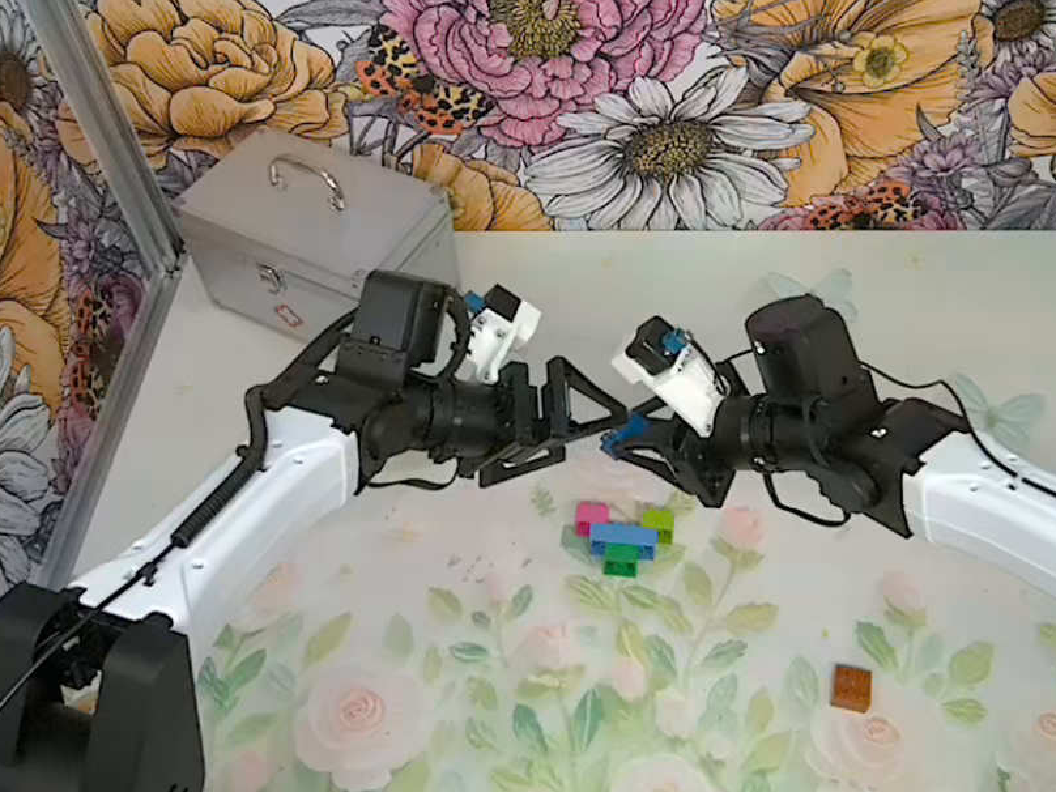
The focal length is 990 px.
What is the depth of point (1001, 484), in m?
0.573
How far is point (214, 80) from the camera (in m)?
1.096
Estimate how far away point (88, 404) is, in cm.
111.0
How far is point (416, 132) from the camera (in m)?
1.153
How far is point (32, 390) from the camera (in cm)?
99.4
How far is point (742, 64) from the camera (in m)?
1.086
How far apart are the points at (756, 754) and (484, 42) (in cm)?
74.7
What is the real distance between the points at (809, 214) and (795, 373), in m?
0.618
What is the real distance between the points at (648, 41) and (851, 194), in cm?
34.2
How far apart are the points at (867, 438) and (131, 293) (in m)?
0.945
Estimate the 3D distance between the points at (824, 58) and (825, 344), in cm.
52.2
